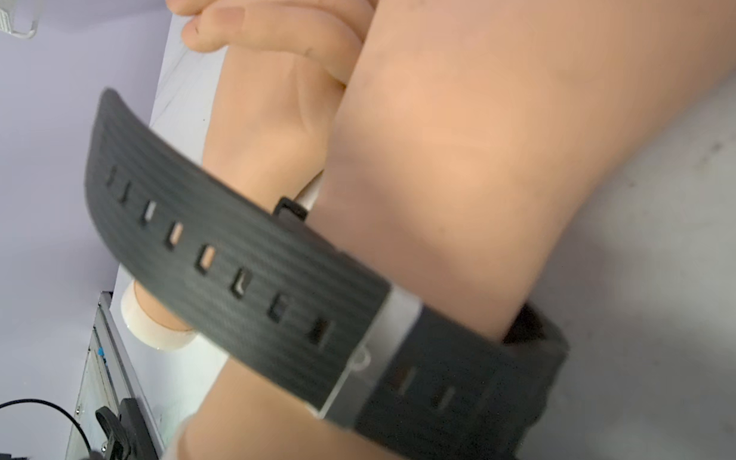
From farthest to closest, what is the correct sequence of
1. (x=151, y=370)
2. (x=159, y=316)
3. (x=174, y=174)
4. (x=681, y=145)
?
(x=151, y=370), (x=159, y=316), (x=681, y=145), (x=174, y=174)

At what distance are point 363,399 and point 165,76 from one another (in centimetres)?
43.6

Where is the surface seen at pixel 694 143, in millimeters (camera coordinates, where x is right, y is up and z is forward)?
(62, 15, 93)

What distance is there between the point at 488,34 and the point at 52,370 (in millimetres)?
599

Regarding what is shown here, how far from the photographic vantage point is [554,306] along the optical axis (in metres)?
0.104

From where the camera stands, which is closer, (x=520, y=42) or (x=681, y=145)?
(x=520, y=42)

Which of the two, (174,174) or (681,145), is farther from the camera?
(681,145)

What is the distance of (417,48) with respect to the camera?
7.7 cm

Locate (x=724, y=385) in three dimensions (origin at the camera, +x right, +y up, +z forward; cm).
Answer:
(6.1, -2.6, 8.3)

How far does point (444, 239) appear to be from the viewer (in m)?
0.070

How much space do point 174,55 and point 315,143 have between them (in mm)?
329

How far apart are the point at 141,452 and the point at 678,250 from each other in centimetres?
30.7

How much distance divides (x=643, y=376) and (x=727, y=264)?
24 millimetres

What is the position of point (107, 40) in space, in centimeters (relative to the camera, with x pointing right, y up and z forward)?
(-29.1, 19.8, 40.8)

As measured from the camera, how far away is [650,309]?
9.2cm

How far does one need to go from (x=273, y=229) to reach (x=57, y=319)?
21.39 inches

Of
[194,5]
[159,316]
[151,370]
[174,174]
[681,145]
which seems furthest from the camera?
[151,370]

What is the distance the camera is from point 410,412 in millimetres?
63

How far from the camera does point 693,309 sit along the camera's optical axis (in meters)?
0.088

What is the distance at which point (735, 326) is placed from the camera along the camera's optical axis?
0.084 metres

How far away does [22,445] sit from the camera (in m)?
0.442

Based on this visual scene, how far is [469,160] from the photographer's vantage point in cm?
7.1

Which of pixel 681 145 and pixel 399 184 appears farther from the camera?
pixel 681 145
